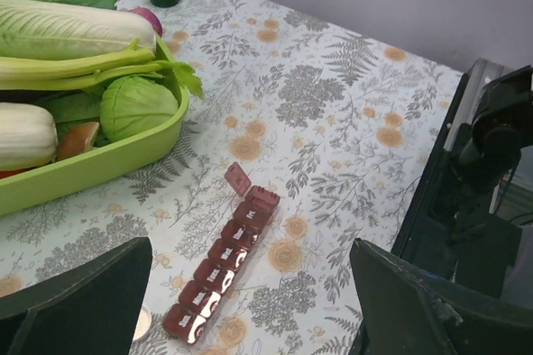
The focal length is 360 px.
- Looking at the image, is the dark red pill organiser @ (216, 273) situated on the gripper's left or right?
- left
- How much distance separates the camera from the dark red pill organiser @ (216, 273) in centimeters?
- 37.9cm
